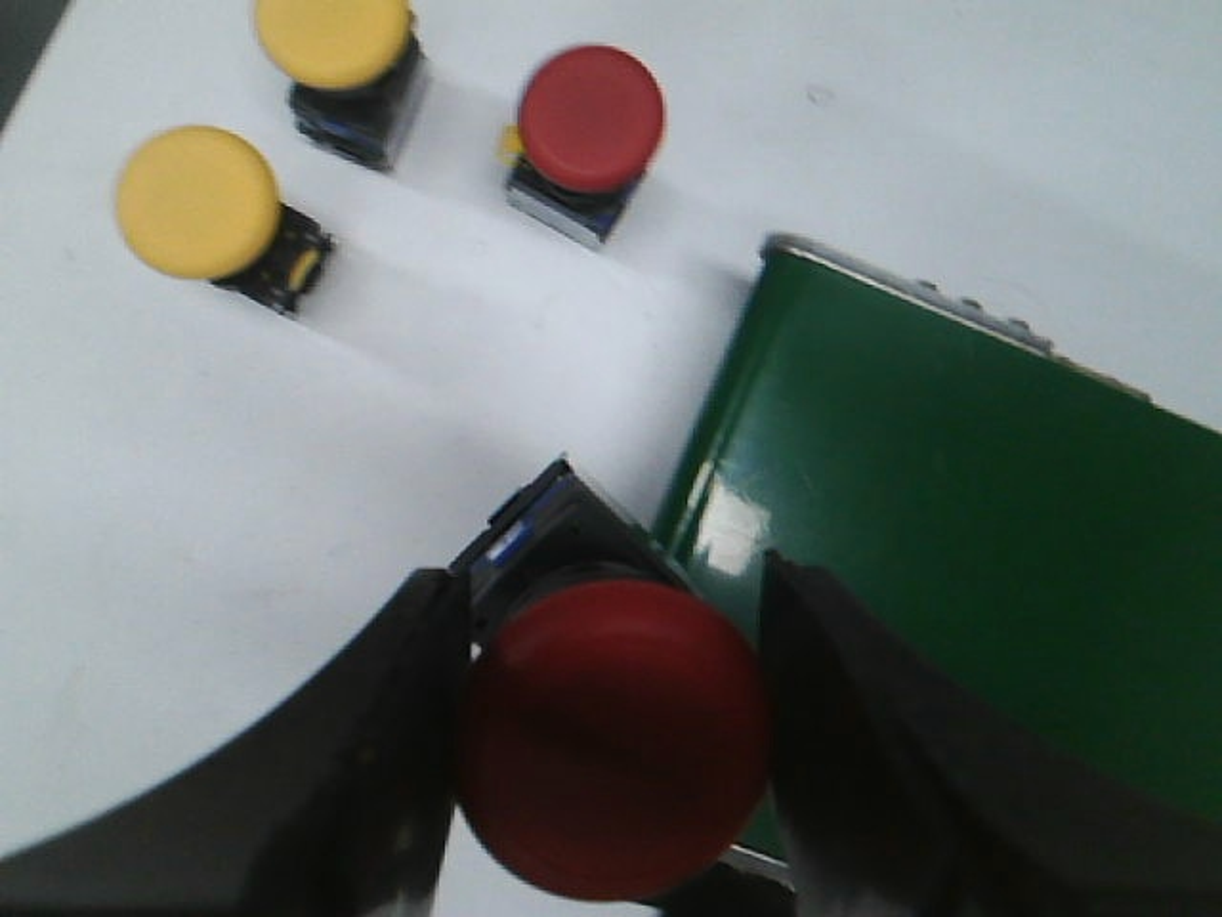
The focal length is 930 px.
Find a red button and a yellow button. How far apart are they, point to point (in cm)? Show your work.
Red button: at (592, 113), depth: about 23.9 cm
Yellow button: at (197, 205), depth: about 23.0 cm
Gap across the image: about 10.0 cm
Depth gap = 23.9 - 23.0 = 0.9 cm
Total distance = sqrt(gap across the image^2 + depth gap^2) = sqrt(10.0^2 + 0.9^2) = 10.0 cm
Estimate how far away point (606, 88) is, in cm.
23.9
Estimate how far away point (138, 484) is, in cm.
29.9
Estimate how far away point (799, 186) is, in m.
0.321
